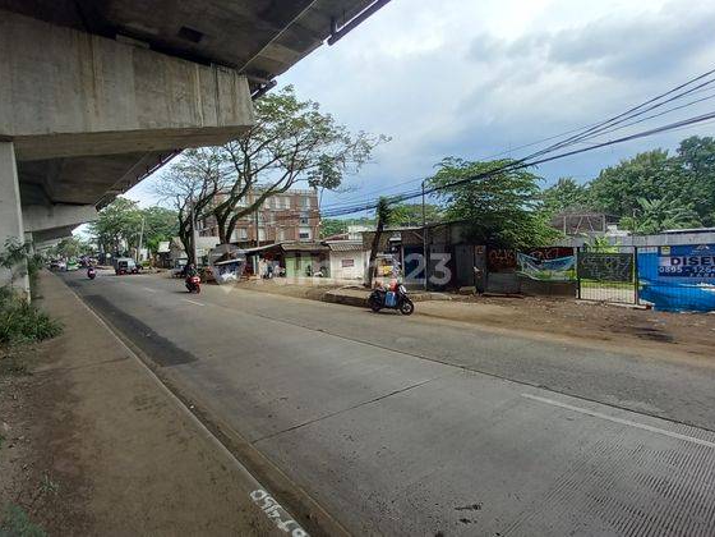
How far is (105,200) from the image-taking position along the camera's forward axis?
26786mm

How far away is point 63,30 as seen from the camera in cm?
717

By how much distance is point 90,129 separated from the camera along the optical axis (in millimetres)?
7457

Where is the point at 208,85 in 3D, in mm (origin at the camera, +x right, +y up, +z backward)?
(-3480, 4263, -9148)

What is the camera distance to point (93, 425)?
402 centimetres

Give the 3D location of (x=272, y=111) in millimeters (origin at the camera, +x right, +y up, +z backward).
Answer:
(-4874, 8878, -22584)

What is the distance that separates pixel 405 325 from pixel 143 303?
11212 mm

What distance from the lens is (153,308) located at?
1416 centimetres

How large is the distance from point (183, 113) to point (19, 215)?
3.84m

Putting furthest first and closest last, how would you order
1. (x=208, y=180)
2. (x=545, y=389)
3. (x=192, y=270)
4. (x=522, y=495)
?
(x=208, y=180) > (x=192, y=270) > (x=545, y=389) > (x=522, y=495)

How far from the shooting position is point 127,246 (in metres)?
70.4

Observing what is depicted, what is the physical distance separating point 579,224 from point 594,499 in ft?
130

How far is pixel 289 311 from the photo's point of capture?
13.1 meters

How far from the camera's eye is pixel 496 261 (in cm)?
1767

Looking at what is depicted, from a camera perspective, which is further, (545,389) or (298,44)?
(298,44)

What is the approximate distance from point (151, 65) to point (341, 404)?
26.2 ft

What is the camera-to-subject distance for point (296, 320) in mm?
11286

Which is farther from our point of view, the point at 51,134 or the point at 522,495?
the point at 51,134

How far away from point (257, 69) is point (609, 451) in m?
10.2

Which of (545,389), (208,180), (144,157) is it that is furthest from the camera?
(208,180)

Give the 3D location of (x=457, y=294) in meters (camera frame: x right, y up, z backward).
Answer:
(4.20, -1.12, -17.44)

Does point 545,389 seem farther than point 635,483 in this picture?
Yes

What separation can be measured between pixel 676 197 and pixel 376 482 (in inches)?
2002
